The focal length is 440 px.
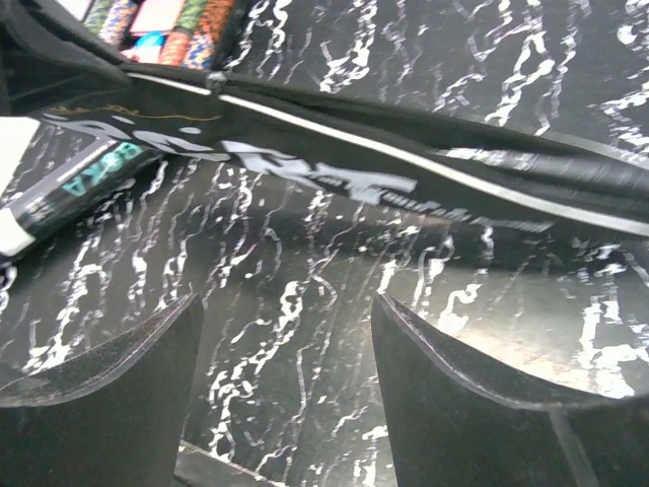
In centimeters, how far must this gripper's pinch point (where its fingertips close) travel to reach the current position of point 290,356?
33.6

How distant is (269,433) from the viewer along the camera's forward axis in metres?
0.444

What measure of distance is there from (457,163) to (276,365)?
28.7 cm

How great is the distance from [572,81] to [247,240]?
411 millimetres

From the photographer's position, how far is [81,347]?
0.531 metres

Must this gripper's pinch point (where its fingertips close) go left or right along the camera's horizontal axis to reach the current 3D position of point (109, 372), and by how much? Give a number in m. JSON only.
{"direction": "left", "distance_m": 0.027}

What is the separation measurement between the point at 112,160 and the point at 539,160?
1.636ft

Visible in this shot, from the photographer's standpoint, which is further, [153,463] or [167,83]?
[167,83]

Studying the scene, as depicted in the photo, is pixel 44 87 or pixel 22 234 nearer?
pixel 44 87

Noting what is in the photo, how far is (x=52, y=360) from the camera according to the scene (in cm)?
53.5

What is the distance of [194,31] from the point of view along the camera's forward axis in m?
0.632

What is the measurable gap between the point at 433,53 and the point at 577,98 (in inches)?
6.91

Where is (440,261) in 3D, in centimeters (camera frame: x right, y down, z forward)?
(12.0, 1.9, 47.0)

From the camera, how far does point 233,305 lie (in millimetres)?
504

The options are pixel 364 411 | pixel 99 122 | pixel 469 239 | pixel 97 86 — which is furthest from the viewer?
pixel 469 239

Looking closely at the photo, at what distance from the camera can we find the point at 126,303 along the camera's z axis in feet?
1.770

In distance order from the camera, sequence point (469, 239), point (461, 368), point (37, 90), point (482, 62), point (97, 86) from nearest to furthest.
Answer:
point (461, 368) → point (37, 90) → point (97, 86) → point (469, 239) → point (482, 62)

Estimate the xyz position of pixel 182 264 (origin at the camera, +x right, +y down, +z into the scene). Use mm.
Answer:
(-180, 26, 541)

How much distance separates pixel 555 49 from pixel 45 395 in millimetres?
613

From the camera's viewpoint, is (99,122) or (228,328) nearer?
(99,122)

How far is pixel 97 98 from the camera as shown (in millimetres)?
293

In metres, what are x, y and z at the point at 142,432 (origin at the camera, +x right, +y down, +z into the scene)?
(-0.037, 0.039, 0.086)

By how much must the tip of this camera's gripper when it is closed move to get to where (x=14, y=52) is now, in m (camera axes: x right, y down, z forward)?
(-0.146, -0.120, 0.064)

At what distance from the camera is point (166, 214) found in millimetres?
575

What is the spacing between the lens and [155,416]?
0.094 metres

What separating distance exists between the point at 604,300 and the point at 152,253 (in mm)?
503

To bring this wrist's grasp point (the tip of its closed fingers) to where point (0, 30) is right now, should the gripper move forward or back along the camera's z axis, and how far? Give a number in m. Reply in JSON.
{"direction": "forward", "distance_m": 0.047}
